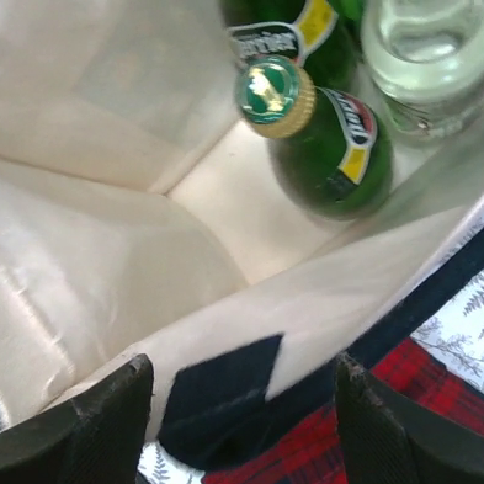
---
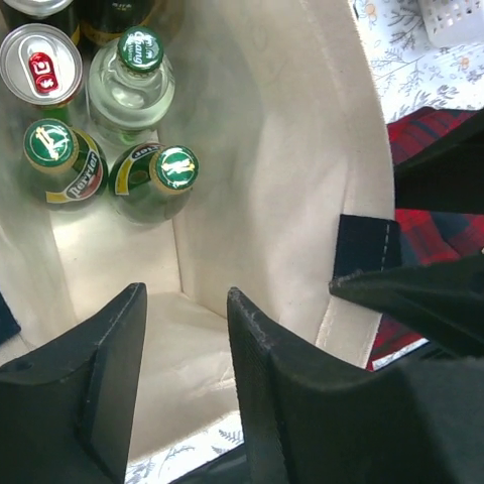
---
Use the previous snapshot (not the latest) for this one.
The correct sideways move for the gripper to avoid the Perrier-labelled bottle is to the left.
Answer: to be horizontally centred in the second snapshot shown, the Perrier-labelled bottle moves right.
